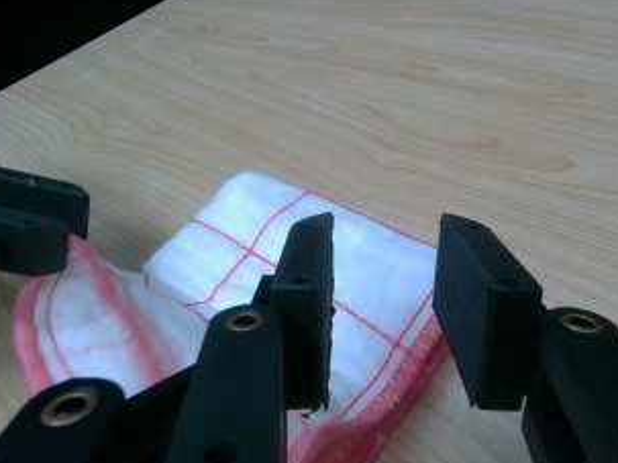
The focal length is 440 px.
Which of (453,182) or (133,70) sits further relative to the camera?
(133,70)

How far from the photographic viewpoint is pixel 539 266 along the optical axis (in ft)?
0.612

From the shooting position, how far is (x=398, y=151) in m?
0.262

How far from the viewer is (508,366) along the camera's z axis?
0.244 feet

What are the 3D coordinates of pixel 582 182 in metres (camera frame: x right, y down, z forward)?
(0.137, -0.025, 0.212)

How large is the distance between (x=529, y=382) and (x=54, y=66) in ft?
1.902

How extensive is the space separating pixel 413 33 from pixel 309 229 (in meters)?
0.321

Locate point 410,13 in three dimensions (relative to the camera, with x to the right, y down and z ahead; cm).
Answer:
(9.0, -19.3, 38.4)

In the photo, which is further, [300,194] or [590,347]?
[300,194]

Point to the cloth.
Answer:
(247,294)

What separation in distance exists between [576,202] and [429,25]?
22.4cm

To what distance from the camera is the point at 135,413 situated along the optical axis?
6.4 cm

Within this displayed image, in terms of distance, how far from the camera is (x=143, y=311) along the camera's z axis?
0.180 m

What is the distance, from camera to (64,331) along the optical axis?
17.1 cm

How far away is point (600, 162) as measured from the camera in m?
0.217

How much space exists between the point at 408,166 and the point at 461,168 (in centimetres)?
3.0

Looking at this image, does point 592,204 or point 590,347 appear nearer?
point 590,347

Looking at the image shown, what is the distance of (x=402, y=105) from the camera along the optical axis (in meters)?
0.293
